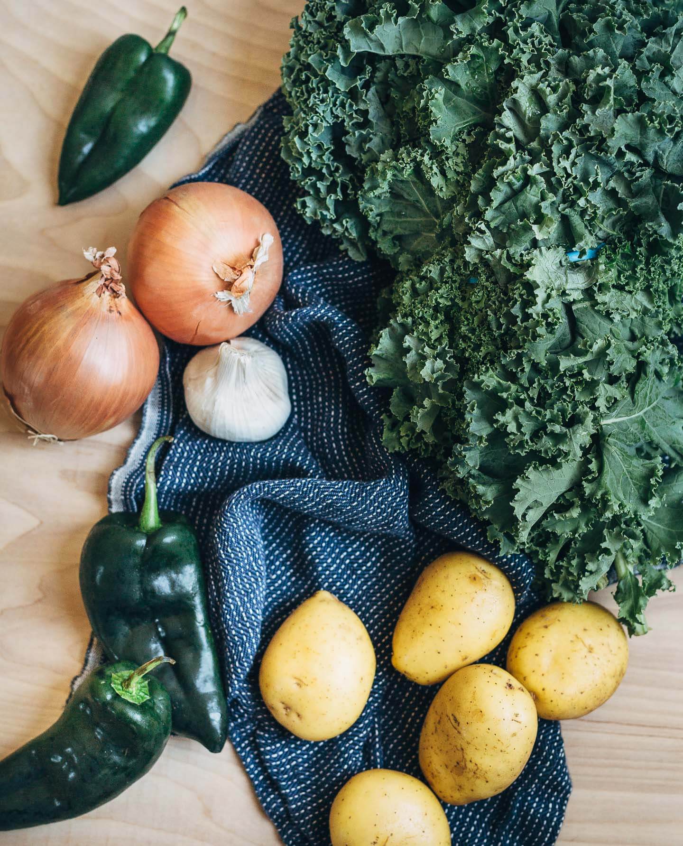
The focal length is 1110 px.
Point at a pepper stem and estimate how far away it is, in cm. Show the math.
Position in the image: (151, 491)
Opposite edges: (147, 533), (157, 437)
Span in the image = sqrt((157 - 147)^2 + (533 - 437)^2) = 97 px
Actual span: about 5.1 cm
Distance = focal length * actual span / span in the image = 1110 * 5.1 / 97 = 58.4 cm
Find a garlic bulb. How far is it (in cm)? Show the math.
Position in the image: (237, 391)
Opposite edges: (188, 365), (288, 416)
Span in the image = sqrt((288 - 188)^2 + (416 - 365)^2) = 112 px
Actual span: about 6.1 cm
Distance = focal length * actual span / span in the image = 1110 * 6.1 / 112 = 60.5 cm
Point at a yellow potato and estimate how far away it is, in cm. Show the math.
Position in the image: (318, 668)
Opposite edges: (306, 739), (329, 594)
Span in the image = sqrt((329 - 306)^2 + (739 - 594)^2) = 147 px
Actual span: about 7.6 cm
Distance = focal length * actual span / span in the image = 1110 * 7.6 / 147 = 57.4 cm
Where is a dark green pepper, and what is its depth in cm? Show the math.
Position in the image: (156, 607)
Opposite edges: (149, 452), (212, 751)
Span in the image = sqrt((212 - 149)^2 + (751 - 452)^2) = 306 px
Actual span: about 16.0 cm
Distance = focal length * actual span / span in the image = 1110 * 16.0 / 306 = 58.0 cm
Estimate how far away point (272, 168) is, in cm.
62.2
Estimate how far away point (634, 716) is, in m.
0.604
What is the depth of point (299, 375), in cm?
62.7
